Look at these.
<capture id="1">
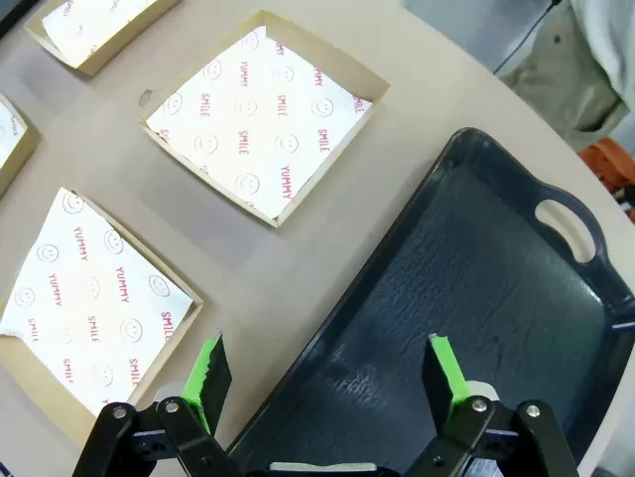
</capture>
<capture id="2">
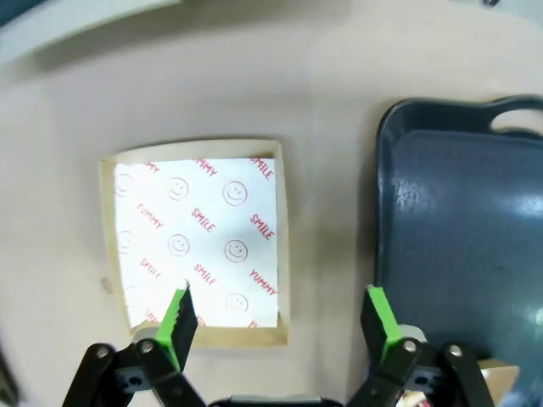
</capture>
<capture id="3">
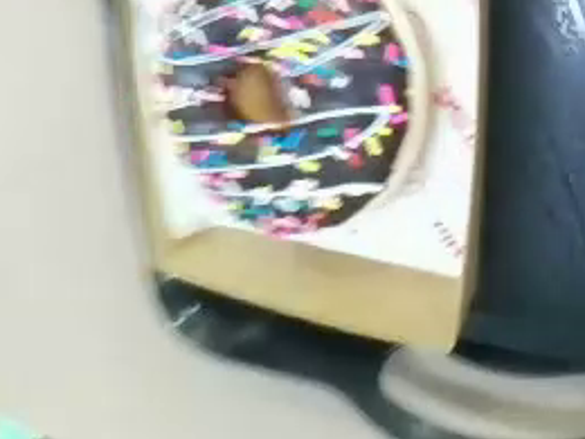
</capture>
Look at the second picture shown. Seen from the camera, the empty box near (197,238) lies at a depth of 22.0 cm.
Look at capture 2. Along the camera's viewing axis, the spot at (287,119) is 20.7 cm out.
